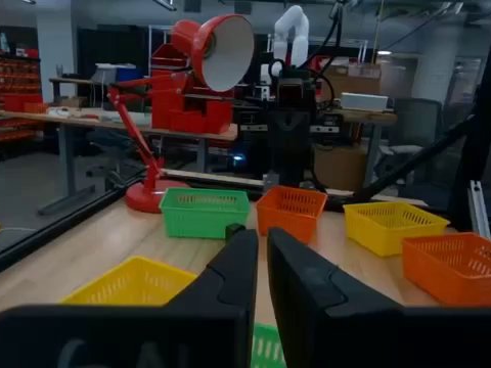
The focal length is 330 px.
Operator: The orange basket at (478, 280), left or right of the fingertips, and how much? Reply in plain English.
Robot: The lateral move that lines the hand up with the orange basket at (478, 280) is 0.287 m to the right.
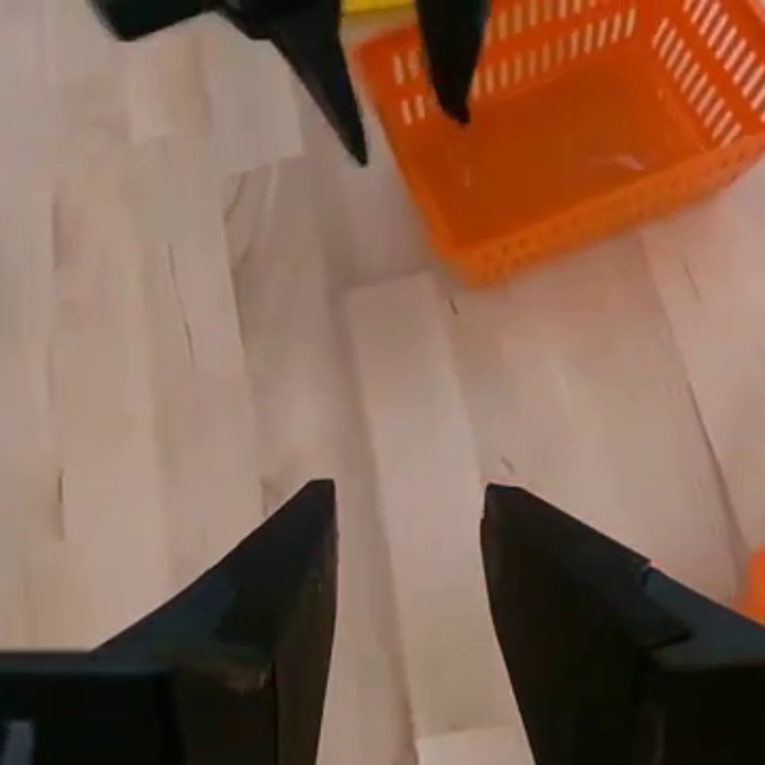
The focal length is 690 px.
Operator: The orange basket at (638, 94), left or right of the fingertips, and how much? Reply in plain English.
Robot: The lateral move that lines the hand up with the orange basket at (638, 94) is 0.125 m to the right.
